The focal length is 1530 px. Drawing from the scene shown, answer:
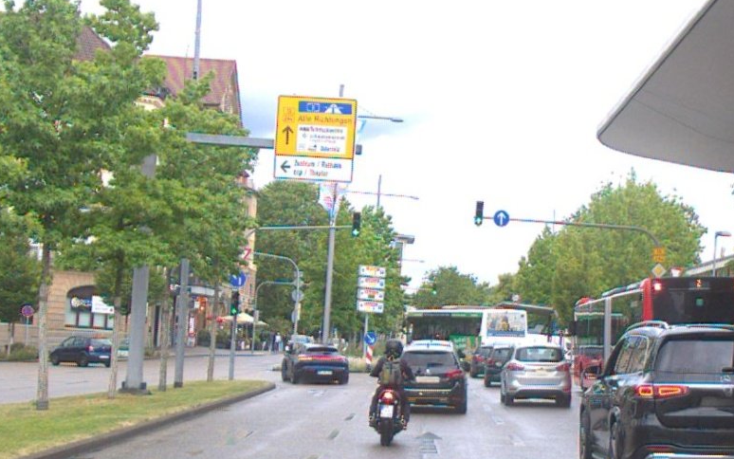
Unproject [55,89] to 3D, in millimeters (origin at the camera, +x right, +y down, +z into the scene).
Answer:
(-5511, -2334, 27551)

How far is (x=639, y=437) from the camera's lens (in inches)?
609

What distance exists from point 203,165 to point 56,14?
42.9 feet

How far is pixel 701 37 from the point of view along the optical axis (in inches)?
1289

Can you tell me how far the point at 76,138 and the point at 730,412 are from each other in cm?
1558

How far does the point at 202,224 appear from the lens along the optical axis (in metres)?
38.8

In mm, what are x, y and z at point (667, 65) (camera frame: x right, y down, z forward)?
(7081, -3664, 36201)

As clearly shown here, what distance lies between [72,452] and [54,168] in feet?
30.0

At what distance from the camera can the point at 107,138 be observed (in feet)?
92.6

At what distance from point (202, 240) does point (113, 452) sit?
64.4 ft

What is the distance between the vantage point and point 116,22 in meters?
32.6

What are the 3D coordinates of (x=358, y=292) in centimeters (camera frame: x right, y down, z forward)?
(-38, 299, 7593)

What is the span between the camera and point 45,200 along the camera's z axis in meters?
27.2

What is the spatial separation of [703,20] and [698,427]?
17511 millimetres

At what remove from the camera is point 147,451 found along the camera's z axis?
68.5ft

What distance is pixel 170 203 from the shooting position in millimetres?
34101

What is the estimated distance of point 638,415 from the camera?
15712 millimetres
